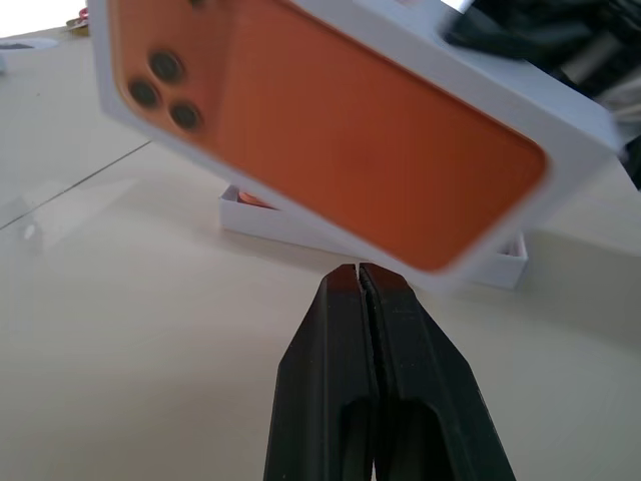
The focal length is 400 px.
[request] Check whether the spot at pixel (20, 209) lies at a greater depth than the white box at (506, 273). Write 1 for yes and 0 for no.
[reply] 1
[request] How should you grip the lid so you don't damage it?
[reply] Gently by its side edges, without crushing it.
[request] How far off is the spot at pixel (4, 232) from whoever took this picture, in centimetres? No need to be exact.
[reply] 24 centimeters
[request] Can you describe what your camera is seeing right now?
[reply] A white box lid with a picture of an orange phone on it is tilted above a pale tabletop, with an open white box behind it and my black gripper fingers in front.
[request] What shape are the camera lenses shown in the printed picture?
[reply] They are round.
